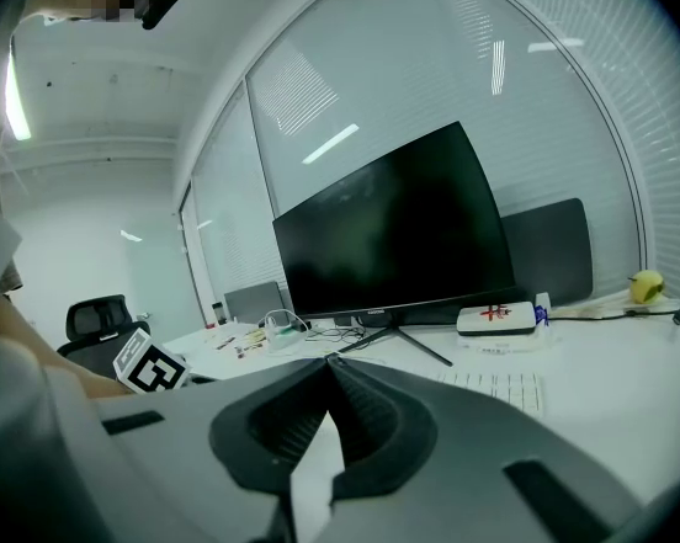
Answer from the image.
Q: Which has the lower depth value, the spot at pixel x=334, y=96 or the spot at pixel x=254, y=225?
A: the spot at pixel x=334, y=96
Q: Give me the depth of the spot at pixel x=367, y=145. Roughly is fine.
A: approximately 21 inches
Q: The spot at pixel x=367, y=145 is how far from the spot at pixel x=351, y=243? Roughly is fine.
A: approximately 14 inches
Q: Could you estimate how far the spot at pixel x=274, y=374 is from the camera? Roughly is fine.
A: approximately 3 inches
